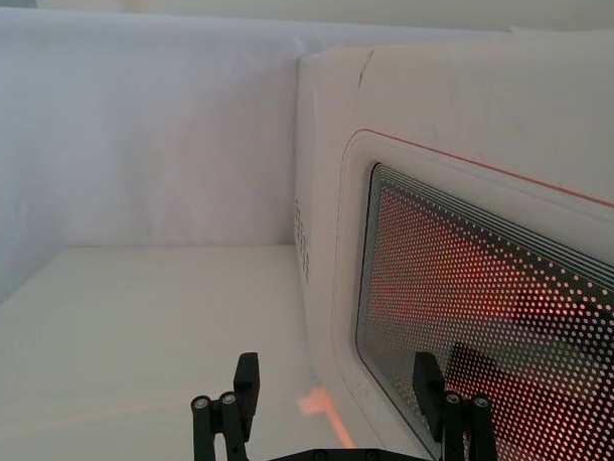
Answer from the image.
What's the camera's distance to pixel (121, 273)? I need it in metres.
0.487 m
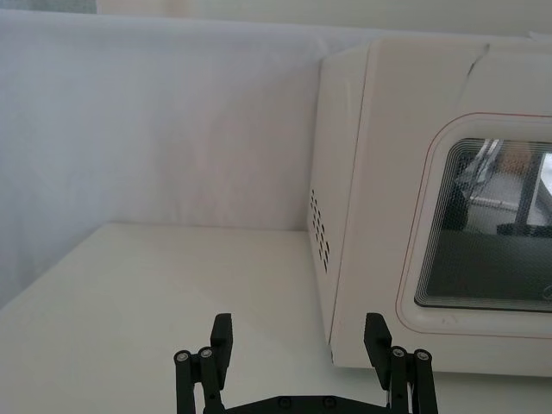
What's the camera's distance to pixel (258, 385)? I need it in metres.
0.281 m
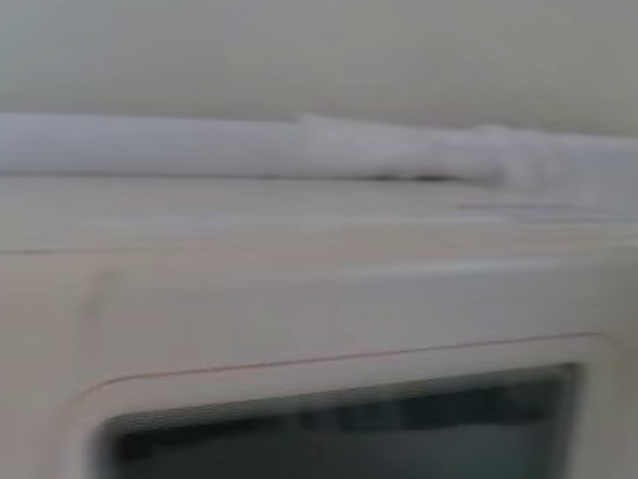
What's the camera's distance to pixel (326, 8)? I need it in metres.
0.705 m
